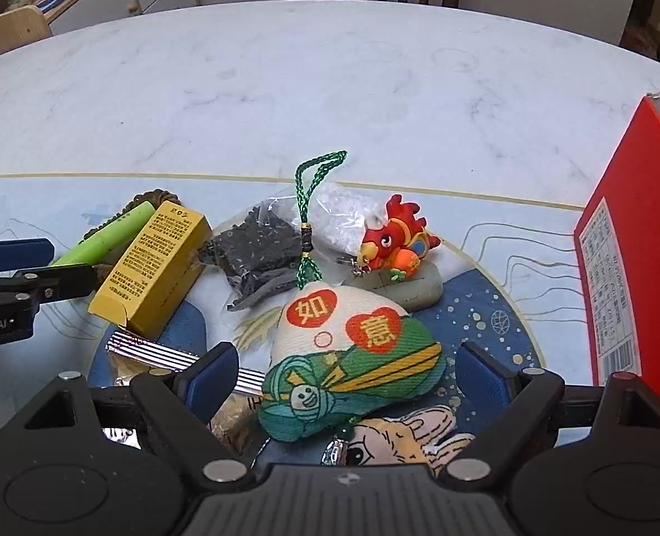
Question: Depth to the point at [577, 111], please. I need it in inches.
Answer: It's 11.4 in away.

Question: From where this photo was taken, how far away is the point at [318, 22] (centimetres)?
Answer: Close to 38.5 cm.

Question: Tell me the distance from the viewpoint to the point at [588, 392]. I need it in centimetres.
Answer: It's roughly 8.3 cm from the lens.

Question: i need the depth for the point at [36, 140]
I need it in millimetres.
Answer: Its depth is about 330 mm.

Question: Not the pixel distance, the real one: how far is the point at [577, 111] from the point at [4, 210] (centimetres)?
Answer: My estimate is 50.7 cm.

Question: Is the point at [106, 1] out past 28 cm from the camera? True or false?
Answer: true

